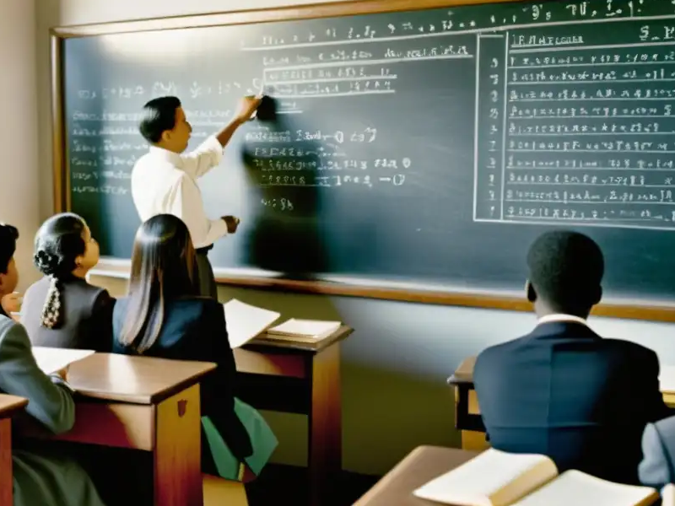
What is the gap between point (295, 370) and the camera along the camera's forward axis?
2.99 meters

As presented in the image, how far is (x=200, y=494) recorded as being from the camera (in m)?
2.36

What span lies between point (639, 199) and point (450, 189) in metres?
0.71

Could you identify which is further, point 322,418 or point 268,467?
point 268,467

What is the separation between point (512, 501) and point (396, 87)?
7.41 ft

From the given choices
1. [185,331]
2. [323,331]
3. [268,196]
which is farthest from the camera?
[268,196]

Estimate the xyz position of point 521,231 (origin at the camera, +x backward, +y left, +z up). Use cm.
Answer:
(-312, -71, 8)

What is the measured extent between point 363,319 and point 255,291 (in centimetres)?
54

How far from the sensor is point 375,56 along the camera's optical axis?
10.9 feet

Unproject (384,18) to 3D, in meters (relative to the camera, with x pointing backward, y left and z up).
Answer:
(-3.29, -0.19, 0.94)

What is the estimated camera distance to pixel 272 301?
3.63 meters

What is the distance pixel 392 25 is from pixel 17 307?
6.16 feet

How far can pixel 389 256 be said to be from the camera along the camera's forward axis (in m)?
3.36

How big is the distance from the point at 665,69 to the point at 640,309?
0.85m

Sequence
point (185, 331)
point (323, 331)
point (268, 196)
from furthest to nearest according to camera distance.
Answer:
1. point (268, 196)
2. point (323, 331)
3. point (185, 331)

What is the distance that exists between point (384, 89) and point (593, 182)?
0.91m

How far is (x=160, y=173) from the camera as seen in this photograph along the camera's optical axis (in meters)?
3.37

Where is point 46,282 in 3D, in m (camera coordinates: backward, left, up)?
(-2.63, 0.94, -0.09)

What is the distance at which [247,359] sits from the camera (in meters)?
3.04

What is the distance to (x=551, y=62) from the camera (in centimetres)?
302

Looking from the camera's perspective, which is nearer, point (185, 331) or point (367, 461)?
point (185, 331)

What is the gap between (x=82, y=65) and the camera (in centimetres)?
403

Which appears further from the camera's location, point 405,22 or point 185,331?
point 405,22
